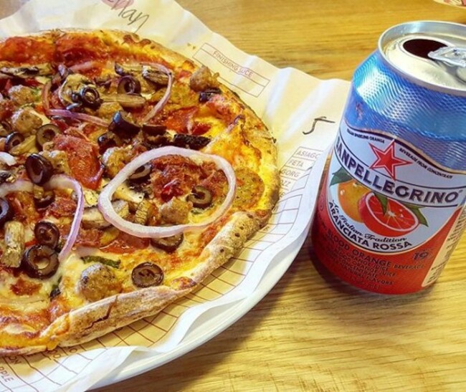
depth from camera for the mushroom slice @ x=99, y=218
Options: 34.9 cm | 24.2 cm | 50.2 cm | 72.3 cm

50.2 cm

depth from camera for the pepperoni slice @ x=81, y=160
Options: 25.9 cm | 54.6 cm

54.6 cm

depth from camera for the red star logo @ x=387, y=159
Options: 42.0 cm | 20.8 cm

42.0 cm

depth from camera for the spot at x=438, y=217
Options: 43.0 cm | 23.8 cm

43.0 cm

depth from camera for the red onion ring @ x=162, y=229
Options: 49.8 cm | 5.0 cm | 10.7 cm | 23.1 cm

49.8 cm

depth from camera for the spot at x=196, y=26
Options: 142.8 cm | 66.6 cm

66.6 cm

